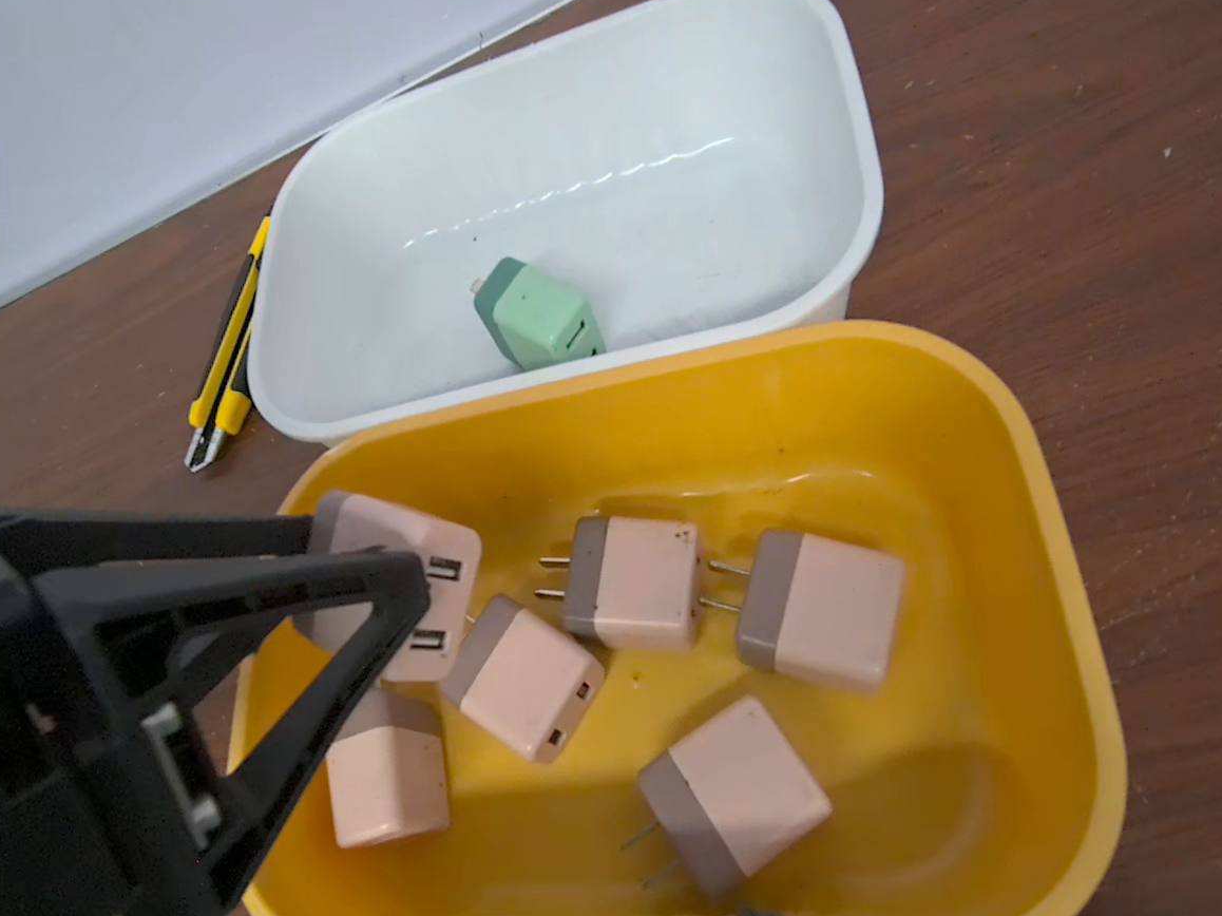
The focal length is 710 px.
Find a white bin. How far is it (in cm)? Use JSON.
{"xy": [659, 155], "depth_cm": 33.4}
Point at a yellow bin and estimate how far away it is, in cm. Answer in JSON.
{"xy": [842, 428], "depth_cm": 24.6}
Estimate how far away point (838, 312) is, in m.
0.238
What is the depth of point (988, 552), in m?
0.215
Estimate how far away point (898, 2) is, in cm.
36.6
